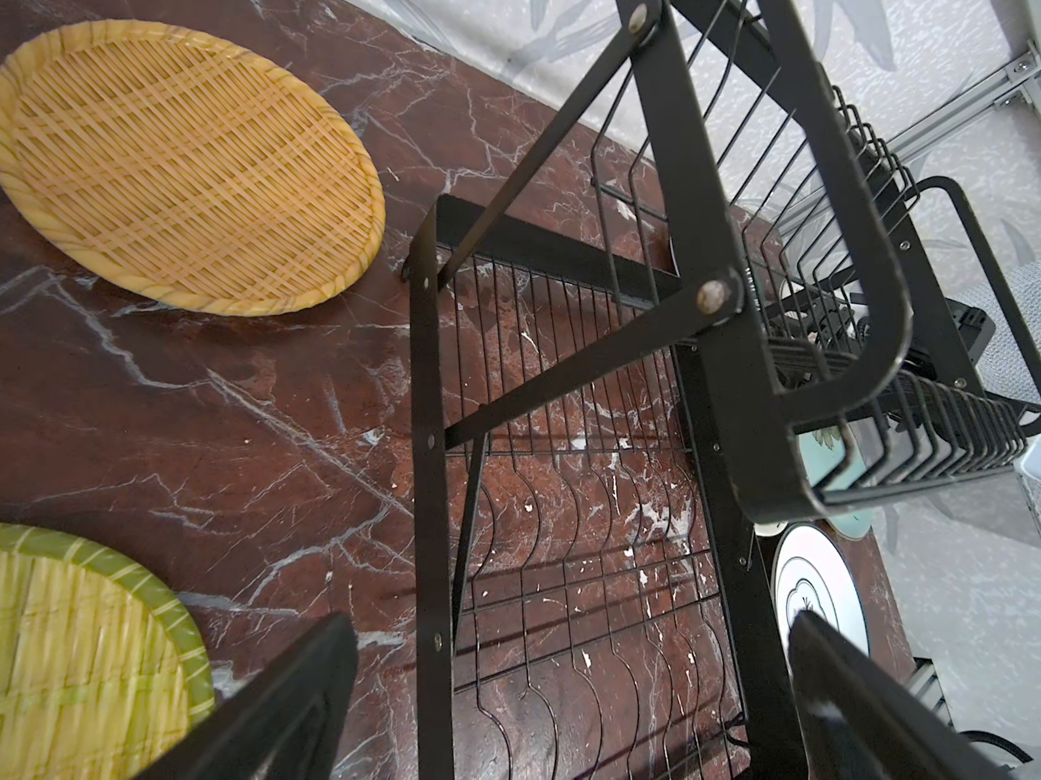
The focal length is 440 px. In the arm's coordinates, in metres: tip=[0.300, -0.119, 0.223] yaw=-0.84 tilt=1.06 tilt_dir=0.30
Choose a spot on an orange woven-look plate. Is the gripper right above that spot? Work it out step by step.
Orange woven-look plate: at (166, 152)
Where the gripper would land: (346, 622)
Error right in the picture ≈ -0.149 m
Error up in the picture ≈ 0.234 m
Picture right, in the arm's axes = (cos(yaw), sin(yaw)) = (cos(-0.84), sin(-0.84)) = (0.667, -0.745)
Picture up, in the arm's axes = (-sin(yaw), cos(yaw)) = (0.745, 0.667)
Move = error right × picture right + error up × picture up = -0.149 × (0.667, -0.745) + 0.234 × (0.745, 0.667) = (0.075, 0.267) m
New position = tip + move = (0.300, -0.119) + (0.075, 0.267) = (0.375, 0.148) m
Length of the move = √(0.075² + 0.267²) = 0.277 m
Lined up (within 0.02 m)? 0.277 ≥ 0.02, so no
